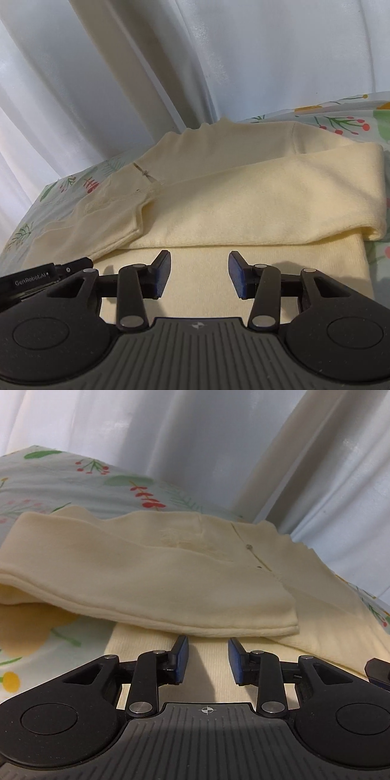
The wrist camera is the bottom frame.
Tell me the distance between the camera and the small cream knit sweater at pixel (x=175, y=576). (Unit: mm)

211

Tell me the distance between the camera and point (x=257, y=561). (Unit: mm)

292

What depth does the camera see point (x=266, y=580) at, in mm?

250

how far is it point (x=266, y=580) to the small cream knit sweater at pixel (x=175, y=576)
(Unit: mm)

108

how far is it point (x=96, y=409) to point (x=349, y=428)
(Unit: mm)

476

Is it the case that point (x=134, y=605) lies farther from the camera than point (x=314, y=463)?

no

